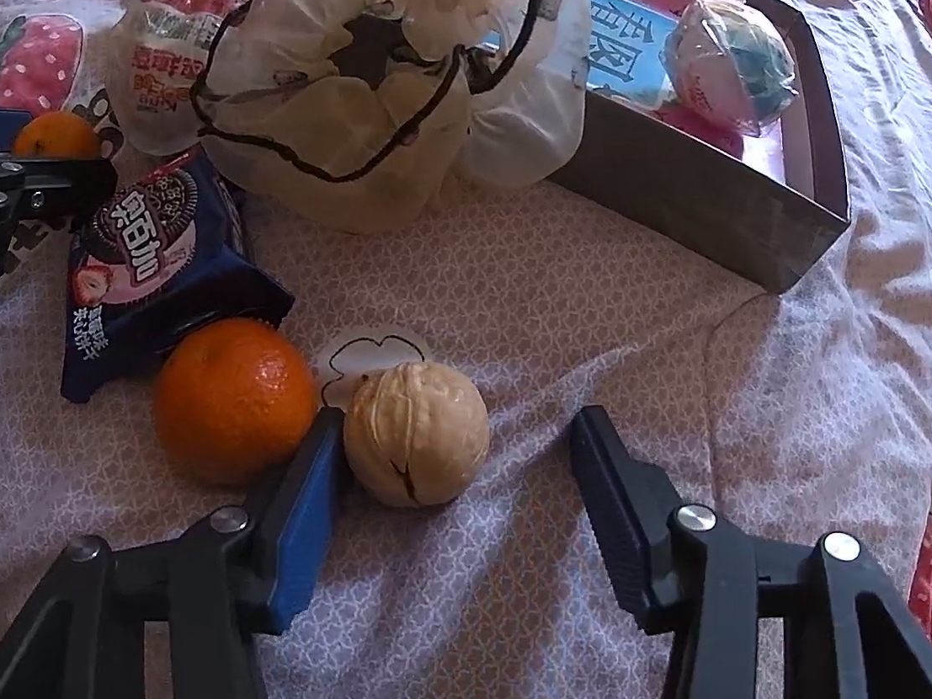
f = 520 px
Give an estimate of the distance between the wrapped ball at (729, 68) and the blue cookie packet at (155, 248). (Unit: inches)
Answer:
Estimated: 7.1 in.
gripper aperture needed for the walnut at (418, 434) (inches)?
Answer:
Around 1.2 in across.
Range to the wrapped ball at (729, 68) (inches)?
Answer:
5.8 in from the camera.
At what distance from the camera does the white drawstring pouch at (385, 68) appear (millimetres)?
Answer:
Roughly 129 mm from the viewpoint.
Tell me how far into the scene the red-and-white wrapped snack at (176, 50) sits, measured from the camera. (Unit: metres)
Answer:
I'd say 0.122 m.
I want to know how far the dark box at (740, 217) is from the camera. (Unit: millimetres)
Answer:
142 mm or so.
